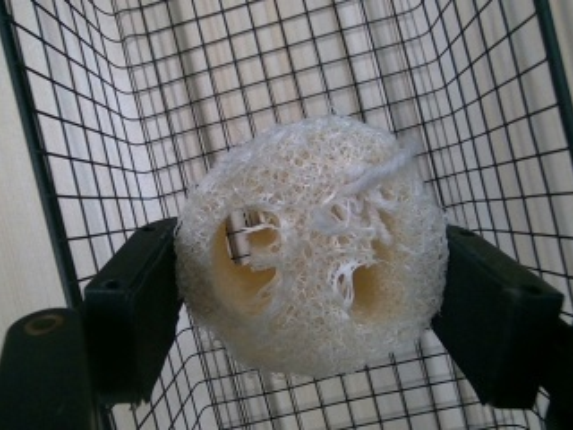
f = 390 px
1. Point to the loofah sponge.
[314, 244]
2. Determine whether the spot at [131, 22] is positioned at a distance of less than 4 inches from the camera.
no
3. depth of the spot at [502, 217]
Approximately 7.2 inches.
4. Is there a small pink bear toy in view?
no
